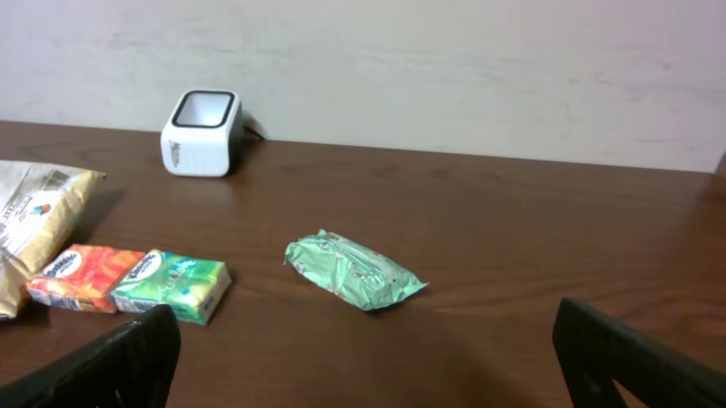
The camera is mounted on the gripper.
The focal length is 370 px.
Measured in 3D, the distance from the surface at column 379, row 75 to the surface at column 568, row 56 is 26.3cm.
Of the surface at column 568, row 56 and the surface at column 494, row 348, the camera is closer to the surface at column 494, row 348.
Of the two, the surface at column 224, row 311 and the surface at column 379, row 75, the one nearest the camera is the surface at column 224, row 311.
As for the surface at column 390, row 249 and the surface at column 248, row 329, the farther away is the surface at column 390, row 249.
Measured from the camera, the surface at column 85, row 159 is 52.6cm away.
